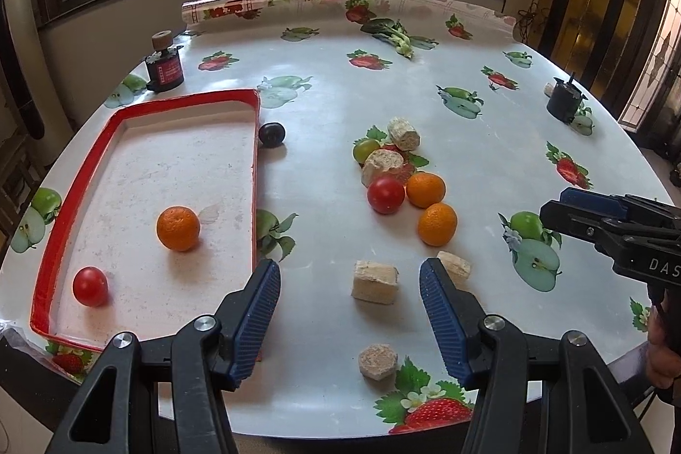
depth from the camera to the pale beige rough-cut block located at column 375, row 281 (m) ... 0.189
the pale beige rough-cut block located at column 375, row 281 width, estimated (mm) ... 31
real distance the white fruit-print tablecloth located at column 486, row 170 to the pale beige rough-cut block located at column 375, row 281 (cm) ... 20.5
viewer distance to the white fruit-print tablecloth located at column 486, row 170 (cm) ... 31.6
